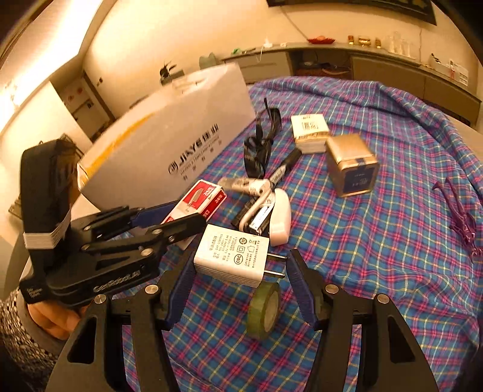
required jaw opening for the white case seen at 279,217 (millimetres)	21
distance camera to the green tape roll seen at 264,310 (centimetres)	10.7
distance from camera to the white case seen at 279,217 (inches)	6.7
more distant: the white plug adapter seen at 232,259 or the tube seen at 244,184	tube
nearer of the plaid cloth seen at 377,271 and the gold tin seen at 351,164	plaid cloth
